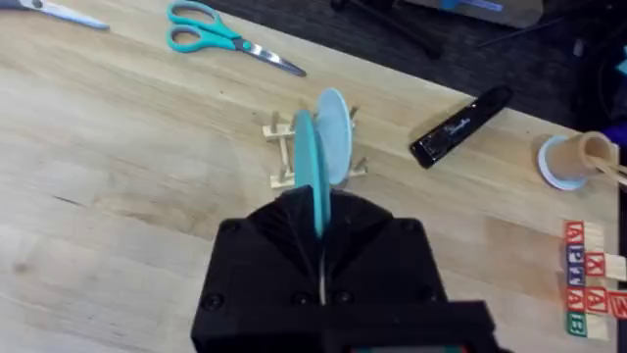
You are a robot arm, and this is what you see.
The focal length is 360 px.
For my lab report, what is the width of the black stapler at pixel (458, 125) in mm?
The black stapler at pixel (458, 125) is approximately 38 mm in width.

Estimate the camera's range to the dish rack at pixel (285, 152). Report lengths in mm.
The distance between the lens and the dish rack at pixel (285, 152) is 474 mm.

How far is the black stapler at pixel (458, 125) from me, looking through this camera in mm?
The black stapler at pixel (458, 125) sits 464 mm from the camera.

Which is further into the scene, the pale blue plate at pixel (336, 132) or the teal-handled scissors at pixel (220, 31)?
When the pale blue plate at pixel (336, 132) and the teal-handled scissors at pixel (220, 31) are compared by camera distance, the farther is the teal-handled scissors.

